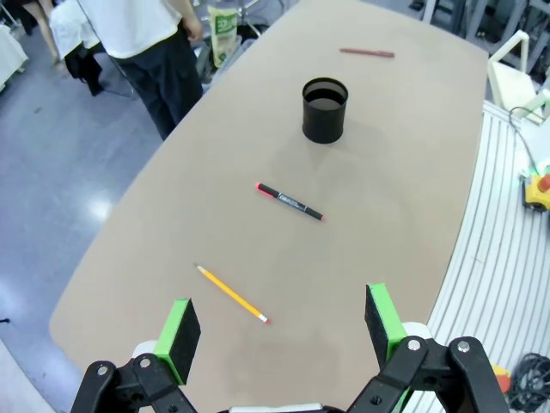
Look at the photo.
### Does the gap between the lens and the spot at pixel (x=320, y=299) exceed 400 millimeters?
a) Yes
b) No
a)

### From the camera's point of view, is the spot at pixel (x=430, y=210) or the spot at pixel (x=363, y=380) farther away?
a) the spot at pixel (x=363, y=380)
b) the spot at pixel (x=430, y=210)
b)

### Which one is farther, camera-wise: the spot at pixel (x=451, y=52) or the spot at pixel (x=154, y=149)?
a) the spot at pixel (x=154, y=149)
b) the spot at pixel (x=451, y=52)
a)

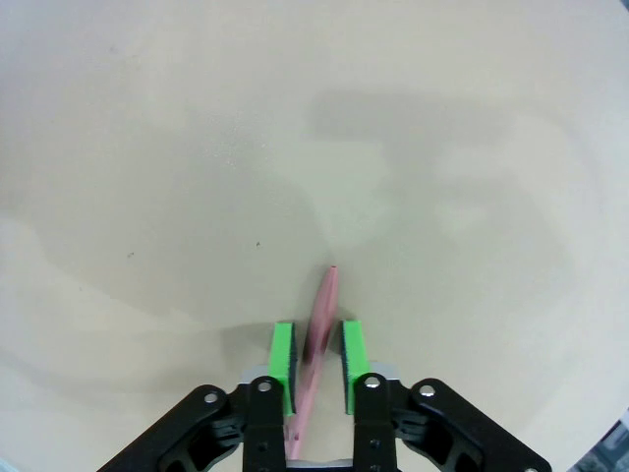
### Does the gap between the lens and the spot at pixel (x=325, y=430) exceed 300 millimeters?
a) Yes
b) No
b)

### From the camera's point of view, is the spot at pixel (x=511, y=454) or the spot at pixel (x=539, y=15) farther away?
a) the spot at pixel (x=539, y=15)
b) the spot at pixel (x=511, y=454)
a)

